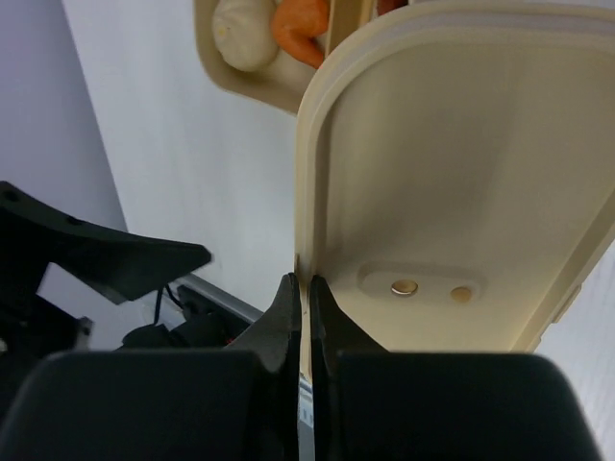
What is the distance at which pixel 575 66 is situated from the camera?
0.294 ft

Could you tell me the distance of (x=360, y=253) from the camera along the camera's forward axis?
0.138 metres

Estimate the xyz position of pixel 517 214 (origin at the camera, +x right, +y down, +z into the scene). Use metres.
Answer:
(0.067, -0.006, 0.121)

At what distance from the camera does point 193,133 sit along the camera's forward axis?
42.7 cm

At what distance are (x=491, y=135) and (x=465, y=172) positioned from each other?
0.013 meters

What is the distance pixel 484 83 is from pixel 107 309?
802 mm

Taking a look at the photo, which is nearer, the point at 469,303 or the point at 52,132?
the point at 469,303

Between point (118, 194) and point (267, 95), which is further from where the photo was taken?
point (118, 194)

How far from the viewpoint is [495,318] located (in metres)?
0.154

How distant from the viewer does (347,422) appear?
0.032 metres

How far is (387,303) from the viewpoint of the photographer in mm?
153

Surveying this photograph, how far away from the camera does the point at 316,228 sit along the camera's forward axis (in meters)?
0.127

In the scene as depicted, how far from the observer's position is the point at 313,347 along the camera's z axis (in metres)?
0.083

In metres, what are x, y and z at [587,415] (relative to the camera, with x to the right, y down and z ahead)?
(0.181, 0.118, 0.244)

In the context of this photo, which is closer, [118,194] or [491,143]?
[491,143]

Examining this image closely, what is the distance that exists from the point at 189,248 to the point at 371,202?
5.97 inches

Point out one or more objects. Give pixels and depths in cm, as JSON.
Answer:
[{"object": "lid", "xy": [461, 191], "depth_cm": 11.8}]

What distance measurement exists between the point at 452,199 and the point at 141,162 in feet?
1.703
